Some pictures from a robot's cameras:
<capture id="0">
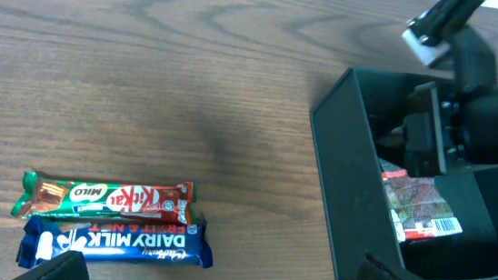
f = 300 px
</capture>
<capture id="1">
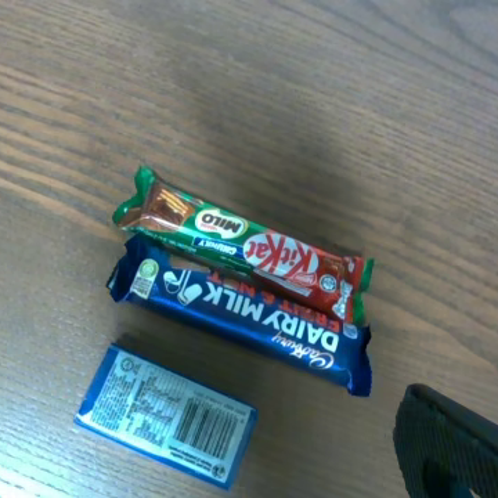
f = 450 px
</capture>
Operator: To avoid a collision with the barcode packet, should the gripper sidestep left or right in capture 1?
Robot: Right.
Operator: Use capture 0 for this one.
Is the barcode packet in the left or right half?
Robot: Right.
